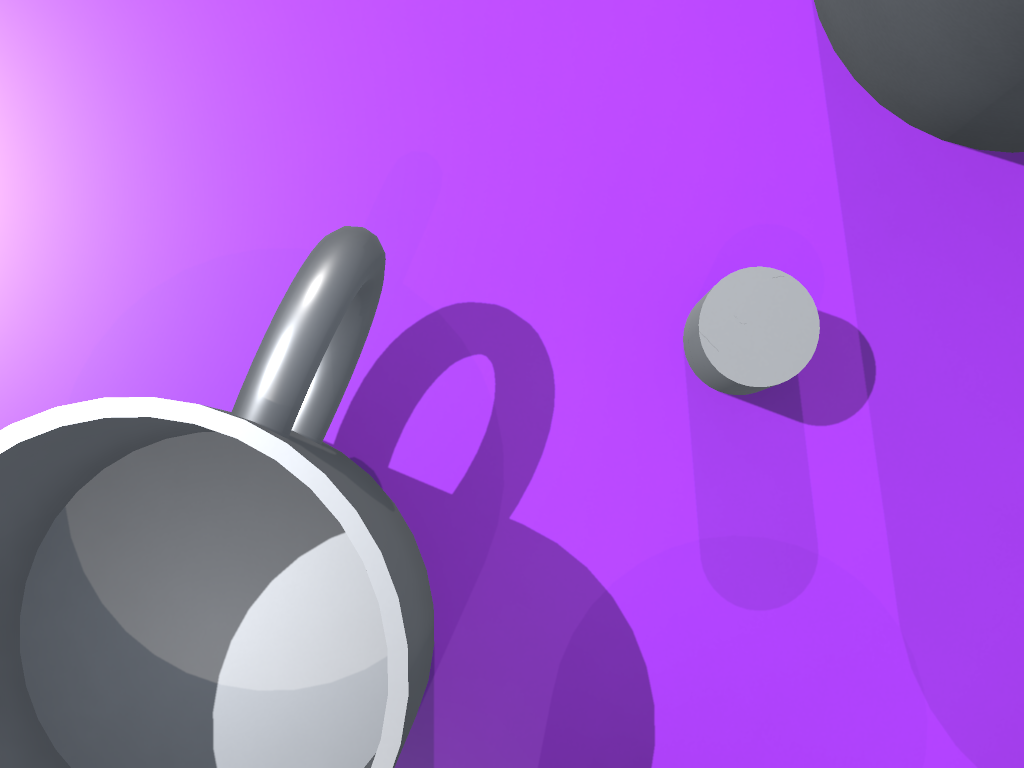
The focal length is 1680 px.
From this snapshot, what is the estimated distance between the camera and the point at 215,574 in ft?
1.052

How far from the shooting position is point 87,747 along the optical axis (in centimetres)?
31.9

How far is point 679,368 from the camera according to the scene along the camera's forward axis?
12.87 inches

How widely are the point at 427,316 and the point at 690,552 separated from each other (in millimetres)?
69

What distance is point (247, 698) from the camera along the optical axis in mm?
319

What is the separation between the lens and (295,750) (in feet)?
1.046

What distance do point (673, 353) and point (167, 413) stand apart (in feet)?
0.376

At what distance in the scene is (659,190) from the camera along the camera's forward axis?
12.95 inches

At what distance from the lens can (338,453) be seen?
0.315m

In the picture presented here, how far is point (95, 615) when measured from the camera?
32.0 cm

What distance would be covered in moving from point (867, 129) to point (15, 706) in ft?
0.644

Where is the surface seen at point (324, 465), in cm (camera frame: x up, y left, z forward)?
(-1.3, 2.9, 26.2)

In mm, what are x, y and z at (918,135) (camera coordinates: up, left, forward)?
(49, -80, 329)

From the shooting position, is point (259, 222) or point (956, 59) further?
point (259, 222)

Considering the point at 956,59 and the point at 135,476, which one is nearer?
the point at 956,59

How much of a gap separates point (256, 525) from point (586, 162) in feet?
0.313

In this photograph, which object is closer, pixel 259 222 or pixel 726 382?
pixel 726 382
